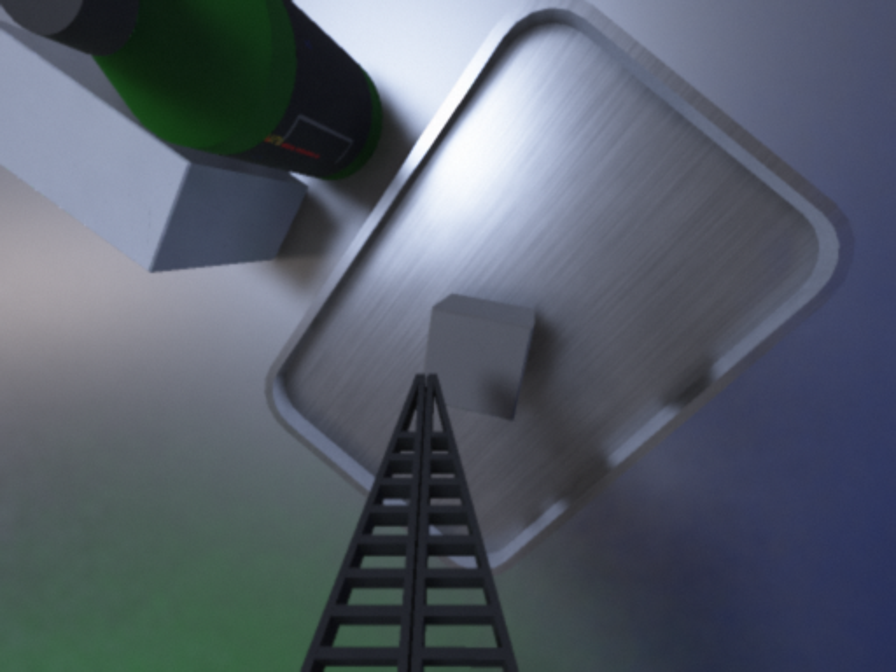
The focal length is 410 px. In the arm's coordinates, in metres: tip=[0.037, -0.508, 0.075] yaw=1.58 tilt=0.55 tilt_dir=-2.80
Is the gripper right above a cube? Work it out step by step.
Cube: at (480, 352)
Where the gripper would land: (455, 343)
Gap right in the image ≈ 0.012 m
Gap up in the image ≈ -0.004 m
Image right, in the arm's axes = (cos(yaw), sin(yaw)) = (cos(1.58), sin(1.58)) = (-0.009, 1.000)
Image up, in the arm's axes = (-sin(yaw), cos(yaw)) = (-1.000, -0.009)
Move = gap right × image right + gap up × image up = 0.012 × (-0.009, 1.000) + (-0.004) × (-1.000, -0.009) = (0.004, 0.012) m
Target = tip + move = (0.037, -0.508) + (0.004, 0.012) = (0.041, -0.496) m
Length of the move = √(0.004² + 0.012²) = 0.013 m
Lined up (within 0.02 m)? 0.013 < 0.02, so yes
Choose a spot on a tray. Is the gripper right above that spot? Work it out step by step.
Tray: at (576, 238)
Where the gripper would land: (455, 343)
Gap right in the image ≈ 0.055 m
Gap up in the image ≈ 0.046 m
Image right, in the arm's axes = (cos(yaw), sin(yaw)) = (cos(1.58), sin(1.58)) = (-0.009, 1.000)
Image up, in the arm's axes = (-sin(yaw), cos(yaw)) = (-1.000, -0.009)
Move = gap right × image right + gap up × image up = 0.055 × (-0.009, 1.000) + 0.046 × (-1.000, -0.009) = (-0.046, 0.055) m
Target = tip + move = (0.037, -0.508) + (-0.046, 0.055) = (-0.009, -0.453) m
Length of the move = √((-0.046)² + 0.055²) = 0.072 m
Lined up (within 0.02 m)? 0.072 ≥ 0.02, so no
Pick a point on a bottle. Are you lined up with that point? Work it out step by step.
Bottle: at (226, 77)
Where the gripper would land: (455, 343)
Gap right in the image ≈ -0.061 m
Gap up in the image ≈ 0.098 m
Image right, in the arm's axes = (cos(yaw), sin(yaw)) = (cos(1.58), sin(1.58)) = (-0.009, 1.000)
Image up, in the arm's axes = (-sin(yaw), cos(yaw)) = (-1.000, -0.009)
Move = gap right × image right + gap up × image up = -0.061 × (-0.009, 1.000) + 0.098 × (-1.000, -0.009) = (-0.097, -0.062) m
Target = tip + move = (0.037, -0.508) + (-0.097, -0.062) = (-0.060, -0.570) m
Length of the move = √((-0.097)² + (-0.062)²) = 0.115 m
Lined up (within 0.02 m)? 0.115 ≥ 0.02, so no
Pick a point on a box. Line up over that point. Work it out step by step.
Box: at (132, 167)
Where the gripper would land: (455, 343)
Gap right in the image ≈ -0.123 m
Gap up in the image ≈ 0.077 m
Image right, in the arm's axes = (cos(yaw), sin(yaw)) = (cos(1.58), sin(1.58)) = (-0.009, 1.000)
Image up, in the arm's axes = (-sin(yaw), cos(yaw)) = (-1.000, -0.009)
Move = gap right × image right + gap up × image up = -0.123 × (-0.009, 1.000) + 0.077 × (-1.000, -0.009) = (-0.076, -0.124) m
Target = tip + move = (0.037, -0.508) + (-0.076, -0.124) = (-0.039, -0.632) m
Length of the move = √((-0.076)² + (-0.124)²) = 0.145 m
Lined up already (within 0.02 m)? 0.145 ≥ 0.02, so no
